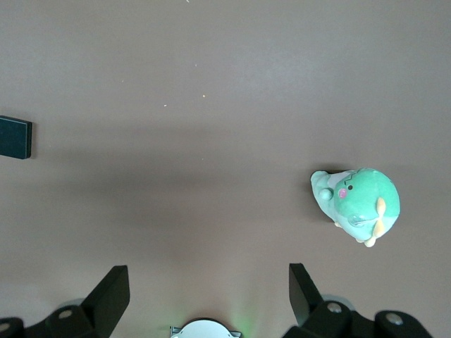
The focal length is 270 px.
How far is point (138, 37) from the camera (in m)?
0.535
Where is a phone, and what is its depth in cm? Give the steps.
Position in the image: (14, 137)
Endpoints: (16, 118), (16, 158)
Apparent span = 158 - 118 = 40 px
Physical span: about 8.5 cm
Distance from the camera = focal length * physical span / apparent span = 270 * 8.5 / 40 = 57.4 cm
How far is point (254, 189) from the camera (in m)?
0.615
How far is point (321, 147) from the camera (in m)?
0.587
